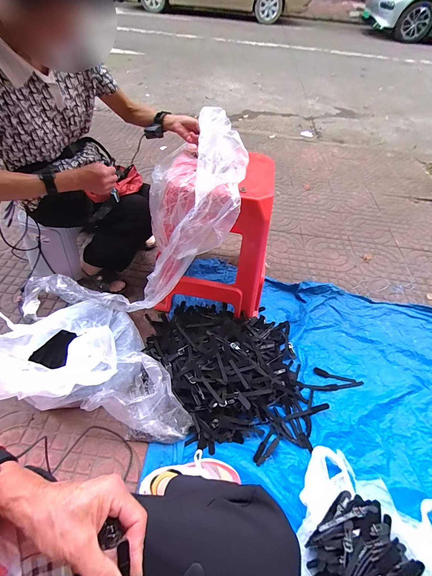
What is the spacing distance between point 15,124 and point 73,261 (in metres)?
0.49

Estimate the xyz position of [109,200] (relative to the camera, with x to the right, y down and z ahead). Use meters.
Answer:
(-0.317, -0.262, 0.794)

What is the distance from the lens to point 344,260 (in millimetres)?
1360

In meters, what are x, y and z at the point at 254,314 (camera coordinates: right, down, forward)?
(0.143, 0.098, 1.062)

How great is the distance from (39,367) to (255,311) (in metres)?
0.71

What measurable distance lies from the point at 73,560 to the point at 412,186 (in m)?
2.43

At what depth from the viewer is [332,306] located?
3.688ft

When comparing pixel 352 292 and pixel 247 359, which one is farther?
pixel 352 292

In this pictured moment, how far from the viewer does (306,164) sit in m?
2.02

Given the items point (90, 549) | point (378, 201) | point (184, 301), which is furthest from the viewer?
point (378, 201)

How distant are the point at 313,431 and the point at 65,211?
1.02 metres

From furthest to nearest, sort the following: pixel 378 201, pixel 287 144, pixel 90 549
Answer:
pixel 287 144 → pixel 378 201 → pixel 90 549

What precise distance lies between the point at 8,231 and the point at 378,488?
5.325 feet

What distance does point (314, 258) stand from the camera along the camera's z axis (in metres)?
1.36

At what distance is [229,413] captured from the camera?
2.626 feet

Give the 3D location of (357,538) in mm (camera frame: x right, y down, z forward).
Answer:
(303, 539, 635)

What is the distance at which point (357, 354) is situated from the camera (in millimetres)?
1026

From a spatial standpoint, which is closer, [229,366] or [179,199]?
[179,199]

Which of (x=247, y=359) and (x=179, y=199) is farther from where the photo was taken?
(x=247, y=359)

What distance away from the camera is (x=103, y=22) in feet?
2.48

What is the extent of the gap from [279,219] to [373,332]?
0.75 metres

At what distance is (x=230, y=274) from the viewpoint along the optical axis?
1191 millimetres

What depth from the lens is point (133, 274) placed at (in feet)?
3.76
